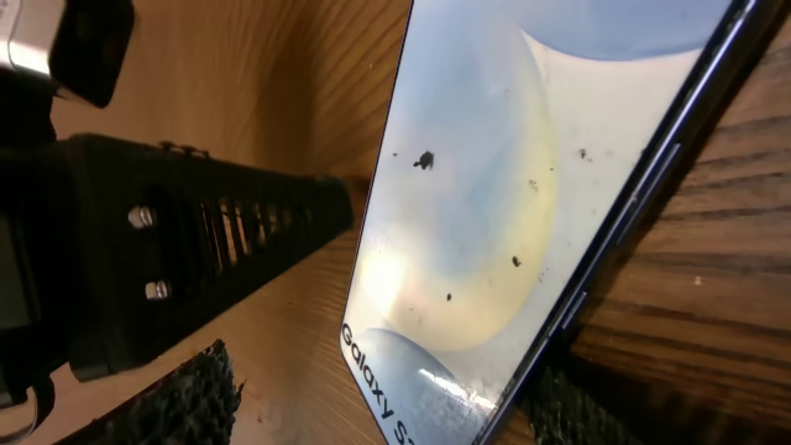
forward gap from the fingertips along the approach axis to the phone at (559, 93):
11 millimetres
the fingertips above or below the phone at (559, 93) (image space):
below
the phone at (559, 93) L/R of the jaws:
right
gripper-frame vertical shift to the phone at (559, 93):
up: 61 millimetres
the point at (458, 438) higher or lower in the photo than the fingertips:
lower
